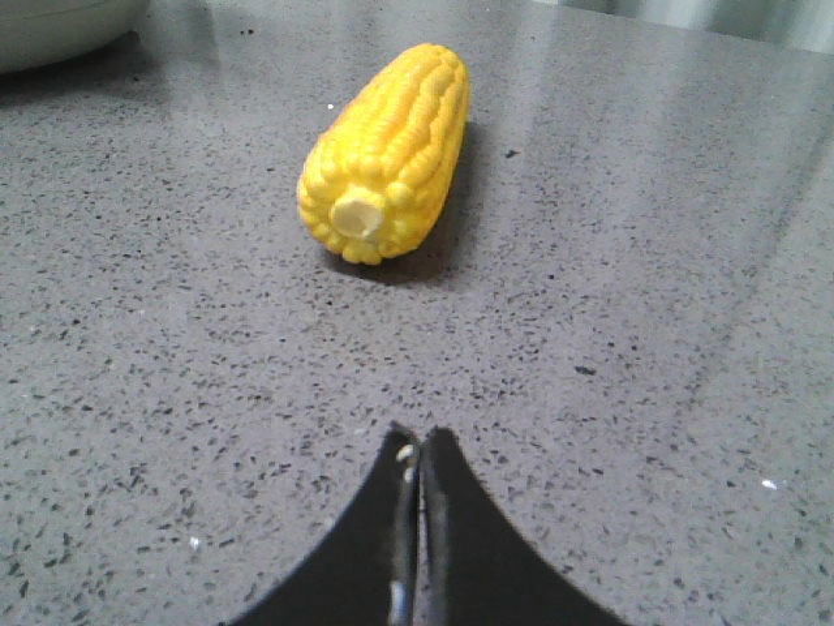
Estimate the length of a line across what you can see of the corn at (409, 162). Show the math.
Physical size ~ 4.7 cm
Endpoints: (338, 117), (448, 187)
Size in pixels = sqrt((448 - 338)**2 + (187 - 117)**2) = 130 px
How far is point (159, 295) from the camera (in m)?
0.21
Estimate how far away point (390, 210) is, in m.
0.21
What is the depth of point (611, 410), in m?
0.19
